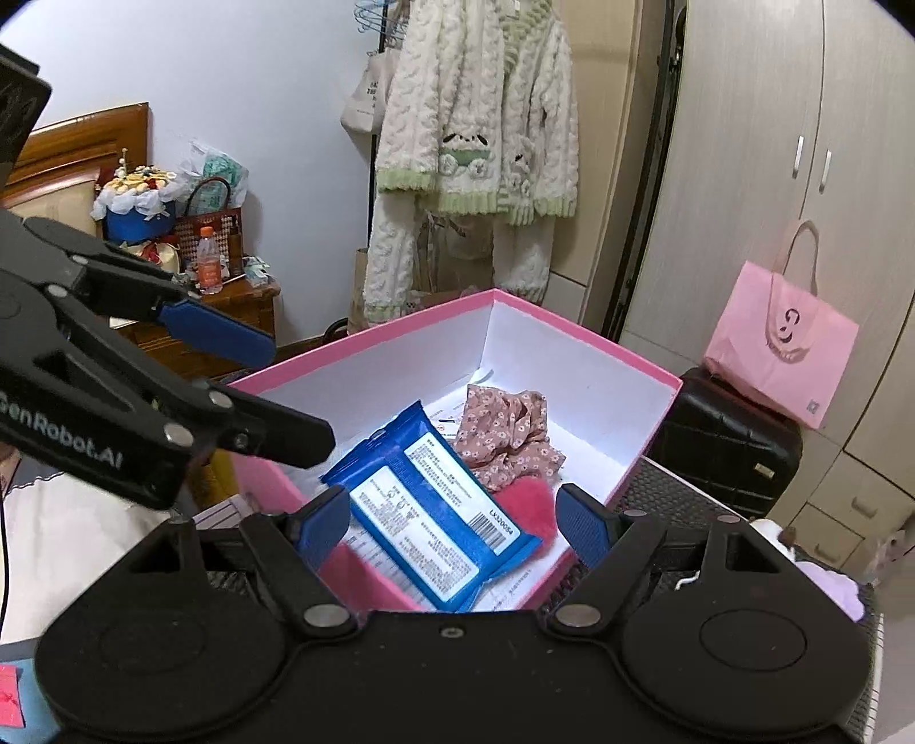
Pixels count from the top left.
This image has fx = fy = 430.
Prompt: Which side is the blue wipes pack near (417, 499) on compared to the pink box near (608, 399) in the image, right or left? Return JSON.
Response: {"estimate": "left"}

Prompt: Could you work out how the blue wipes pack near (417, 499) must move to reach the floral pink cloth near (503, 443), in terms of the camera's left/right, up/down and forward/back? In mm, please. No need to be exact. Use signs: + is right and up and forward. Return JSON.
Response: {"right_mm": 60, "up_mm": 32, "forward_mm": 44}

